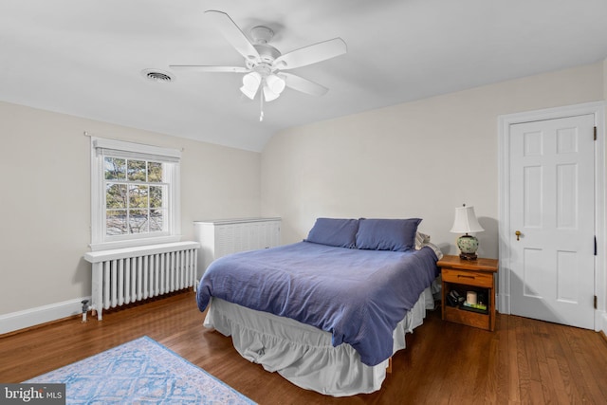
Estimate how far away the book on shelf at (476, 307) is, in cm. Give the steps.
Opposite edges: (462, 304), (487, 307)
True size: about 24.0 cm
Apparent size = sqrt((487 - 462)^2 + (307 - 304)^2) = 25 px
Focal length: about 280 px
Depth = focal length * true size / apparent size = 280 * 24.0 / 25 = 268.8 cm
